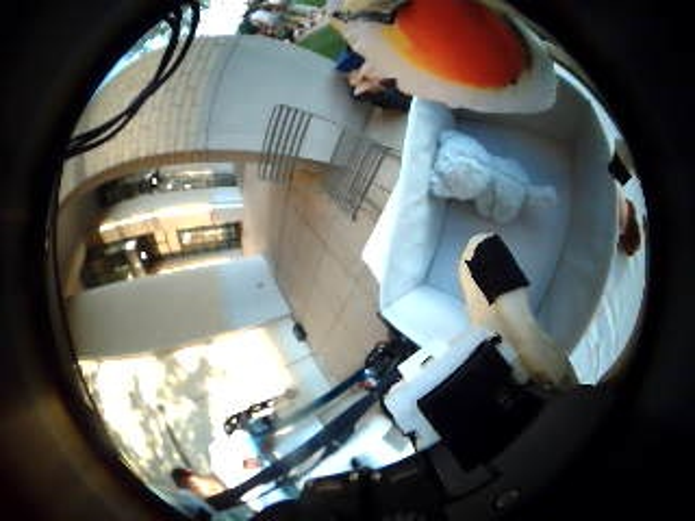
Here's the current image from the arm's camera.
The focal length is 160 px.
[request] how far between the point at x=233, y=289 and the point at x=478, y=146
(Unit: meters)
[reply] 3.99 m.
[request] Estimate the distance that separates the point at x=244, y=146 and the point at x=285, y=320. (Unit: meters)
[reply] 3.06 m.
[request] Please report the distance between the lens and the point at x=231, y=283. (Unit: meters)
[reply] 3.14 m.
[request] what is distance of the point at x=244, y=146 to the camera
(Unit: meters)
[reply] 0.83 m.
[request] For this image, determine the depth of the point at x=281, y=376. (Unit: meters)
[reply] 2.26 m.
